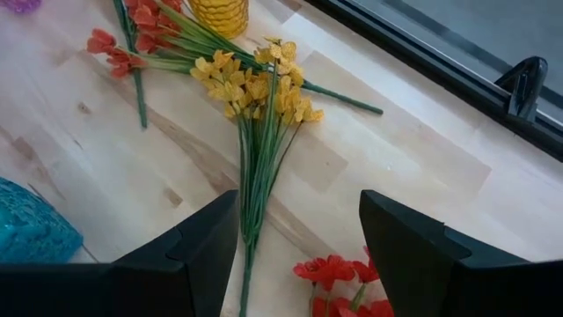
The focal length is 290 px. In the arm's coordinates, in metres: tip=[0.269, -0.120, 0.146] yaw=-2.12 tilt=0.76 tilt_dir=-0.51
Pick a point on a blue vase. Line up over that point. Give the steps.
Blue vase: at (40, 238)
Spot straight below the gripper: (297, 244)
Gap right in the picture ~ -0.175 m
Gap up in the picture ~ -0.004 m
Picture right, in the arm's axes = (cos(yaw), sin(yaw)) = (cos(-2.12), sin(-2.12)) = (-0.522, -0.853)
Picture up, in the arm's axes = (-sin(yaw), cos(yaw)) = (0.853, -0.522)
Move = gap right * picture right + gap up * picture up = -0.175 * (-0.522, -0.853) + (-0.004) * (0.853, -0.522) = (0.088, 0.151) m
Target = tip + move = (0.269, -0.120) + (0.088, 0.151) = (0.357, 0.031) m
Distance to move = sqrt(0.088**2 + 0.151**2) = 0.175 m
Lined up before the move (within 0.02 m)? 0.175 >= 0.02, so no
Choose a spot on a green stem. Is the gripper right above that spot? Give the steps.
Green stem: at (310, 86)
Spot straight below the gripper: (297, 244)
Gap right in the picture ~ 0.017 m
Gap up in the picture ~ 0.162 m
Picture right, in the arm's axes = (cos(yaw), sin(yaw)) = (cos(-2.12), sin(-2.12)) = (-0.522, -0.853)
Picture up, in the arm's axes = (-sin(yaw), cos(yaw)) = (0.853, -0.522)
Move = gap right * picture right + gap up * picture up = 0.017 * (-0.522, -0.853) + 0.162 * (0.853, -0.522) = (0.129, -0.099) m
Target = tip + move = (0.269, -0.120) + (0.129, -0.099) = (0.398, -0.219) m
Distance to move = sqrt(0.129**2 + (-0.099)**2) = 0.163 m
Lined up (within 0.02 m)? 0.163 >= 0.02, so no
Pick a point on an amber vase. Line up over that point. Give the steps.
Amber vase: at (223, 13)
Spot straight below the gripper: (297, 244)
Gap right in the picture ~ -0.074 m
Gap up in the picture ~ 0.228 m
Picture right, in the arm's axes = (cos(yaw), sin(yaw)) = (cos(-2.12), sin(-2.12)) = (-0.522, -0.853)
Picture up, in the arm's axes = (-sin(yaw), cos(yaw)) = (0.853, -0.522)
Move = gap right * picture right + gap up * picture up = -0.074 * (-0.522, -0.853) + 0.228 * (0.853, -0.522) = (0.233, -0.056) m
Target = tip + move = (0.269, -0.120) + (0.233, -0.056) = (0.502, -0.176) m
Distance to move = sqrt(0.233**2 + (-0.056)**2) = 0.240 m
Lined up before the move (within 0.02 m)? 0.240 >= 0.02, so no
